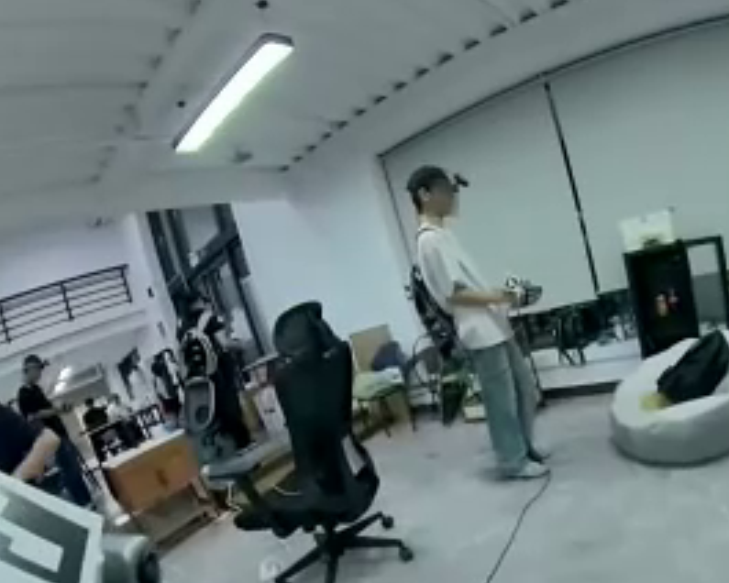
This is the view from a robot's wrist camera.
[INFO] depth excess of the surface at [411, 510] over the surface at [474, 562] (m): 0.7
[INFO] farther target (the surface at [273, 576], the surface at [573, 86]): surface at [573, 86]
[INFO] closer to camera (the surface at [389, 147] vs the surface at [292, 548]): surface at [292, 548]
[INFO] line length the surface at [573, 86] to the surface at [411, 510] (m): 3.0
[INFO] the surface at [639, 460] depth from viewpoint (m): 1.5
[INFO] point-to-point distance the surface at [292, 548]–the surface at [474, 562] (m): 1.1
